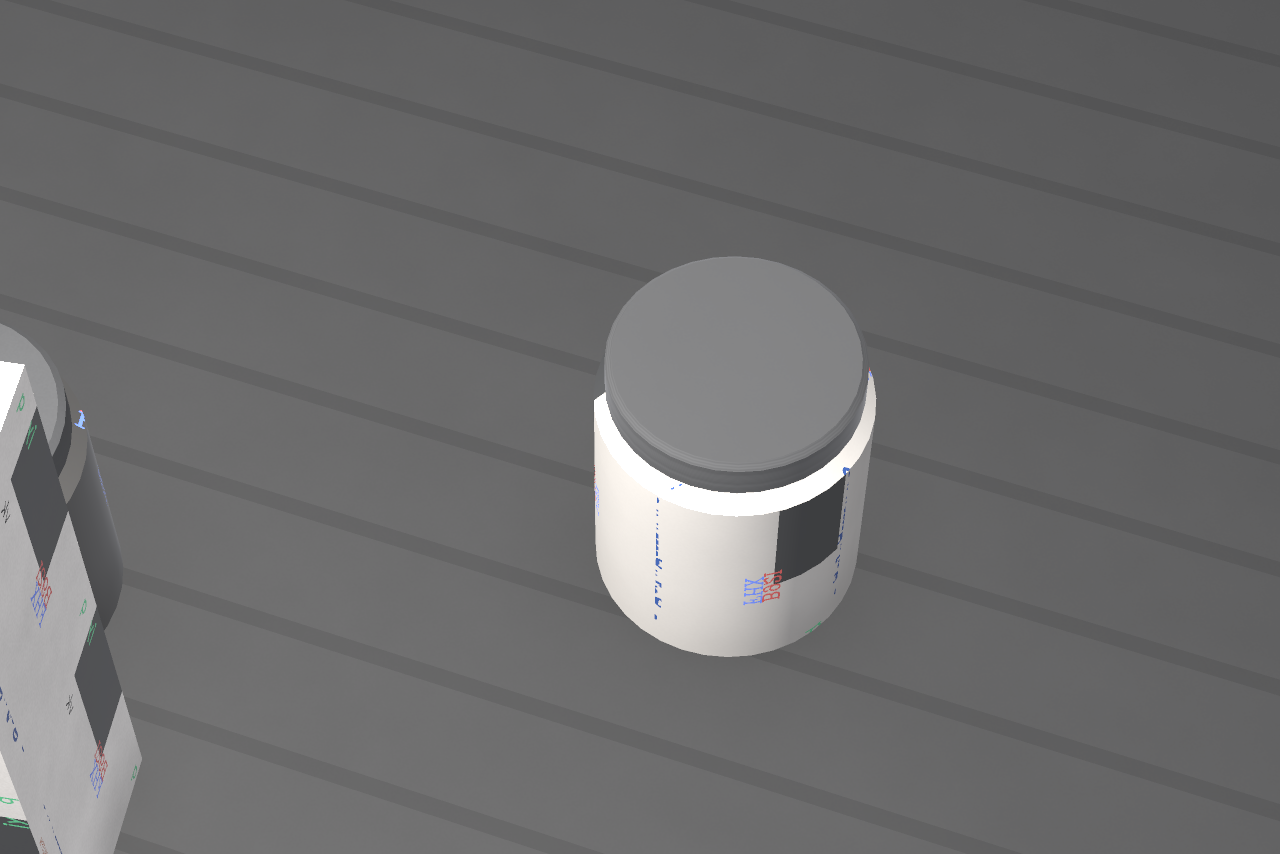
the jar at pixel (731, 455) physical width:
0.081 m.
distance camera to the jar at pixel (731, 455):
0.805 m.
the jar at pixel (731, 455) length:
0.127 m.
